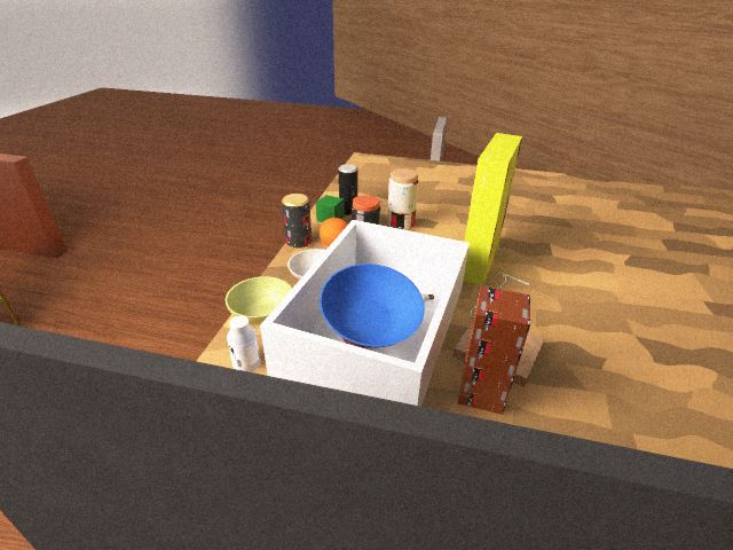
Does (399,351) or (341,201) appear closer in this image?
(399,351)

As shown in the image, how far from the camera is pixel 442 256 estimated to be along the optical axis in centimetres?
93.3

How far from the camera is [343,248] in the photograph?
92.4 centimetres

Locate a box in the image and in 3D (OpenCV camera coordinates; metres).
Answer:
[489, 204], at (0.246, -0.141, 0.883)

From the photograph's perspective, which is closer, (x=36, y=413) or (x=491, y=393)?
(x=36, y=413)

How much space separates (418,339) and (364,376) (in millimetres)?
204

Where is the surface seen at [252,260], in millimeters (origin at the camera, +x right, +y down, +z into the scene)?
(-639, -80, 2479)

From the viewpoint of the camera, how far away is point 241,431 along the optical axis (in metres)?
0.273

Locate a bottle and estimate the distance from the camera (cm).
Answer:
(243,345), 73.1 cm

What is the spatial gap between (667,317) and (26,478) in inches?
41.79

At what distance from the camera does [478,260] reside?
37.82 inches

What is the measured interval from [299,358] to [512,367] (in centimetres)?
32.3

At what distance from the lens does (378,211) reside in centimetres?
111.3

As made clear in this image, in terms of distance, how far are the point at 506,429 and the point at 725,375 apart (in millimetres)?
785

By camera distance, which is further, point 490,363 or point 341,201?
point 341,201

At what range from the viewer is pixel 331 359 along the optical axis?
67.1 cm

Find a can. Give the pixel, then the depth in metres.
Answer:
(297, 220), 1.057 metres

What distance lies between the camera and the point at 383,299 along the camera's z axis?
80.3cm

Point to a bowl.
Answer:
(257, 298)

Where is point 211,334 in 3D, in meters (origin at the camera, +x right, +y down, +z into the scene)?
(-0.697, 0.265, 1.985)

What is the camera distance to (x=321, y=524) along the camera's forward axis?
1.041 feet
